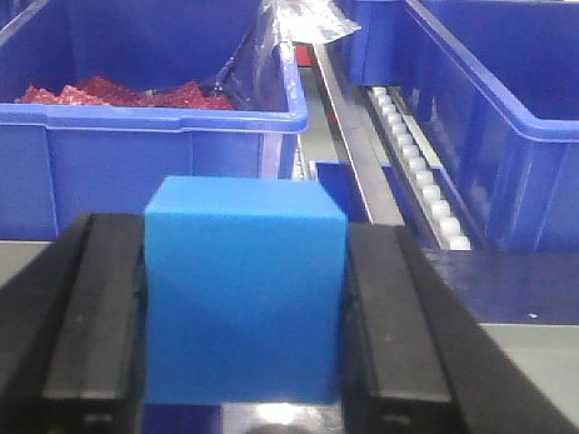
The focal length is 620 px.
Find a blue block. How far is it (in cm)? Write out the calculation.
Position in the image: (243, 289)
Endpoints: (245, 179), (245, 400)
Apparent size = 400 - 179 = 221 px
True size ≈ 3.9 cm
Depth = focal length * true size / apparent size = 620 * 3.9 / 221 = 10.9 cm
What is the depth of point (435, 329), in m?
0.085
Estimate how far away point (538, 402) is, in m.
0.073
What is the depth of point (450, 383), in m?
0.075
